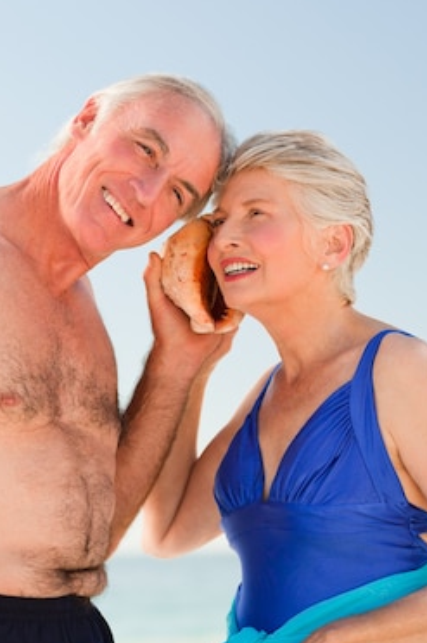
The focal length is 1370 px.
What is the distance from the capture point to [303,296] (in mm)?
3606

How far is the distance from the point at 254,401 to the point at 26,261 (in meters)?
0.73

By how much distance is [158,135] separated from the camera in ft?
12.4

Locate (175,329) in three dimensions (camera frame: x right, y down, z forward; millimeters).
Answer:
(-111, 23, 4007)

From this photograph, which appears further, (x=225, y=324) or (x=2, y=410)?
(x=225, y=324)

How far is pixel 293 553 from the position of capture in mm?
3397

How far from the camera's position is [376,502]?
3.32 metres

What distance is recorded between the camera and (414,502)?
3328 mm

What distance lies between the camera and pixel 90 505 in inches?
135

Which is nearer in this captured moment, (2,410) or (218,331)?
(2,410)

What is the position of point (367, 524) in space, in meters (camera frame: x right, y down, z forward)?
(0.37, 0.49, 3.33)

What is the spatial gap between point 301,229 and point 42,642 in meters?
1.21

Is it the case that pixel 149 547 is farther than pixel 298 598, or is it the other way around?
pixel 149 547

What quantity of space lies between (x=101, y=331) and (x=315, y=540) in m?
0.89

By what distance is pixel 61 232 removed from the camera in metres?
3.78

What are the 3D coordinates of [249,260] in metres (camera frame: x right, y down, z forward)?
(0.09, -0.16, 3.56)

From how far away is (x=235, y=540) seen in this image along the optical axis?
359cm

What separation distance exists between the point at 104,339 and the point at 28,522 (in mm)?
710

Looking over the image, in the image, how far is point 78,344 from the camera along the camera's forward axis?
12.0ft

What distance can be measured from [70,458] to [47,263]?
58cm

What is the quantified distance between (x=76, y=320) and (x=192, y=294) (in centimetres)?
36
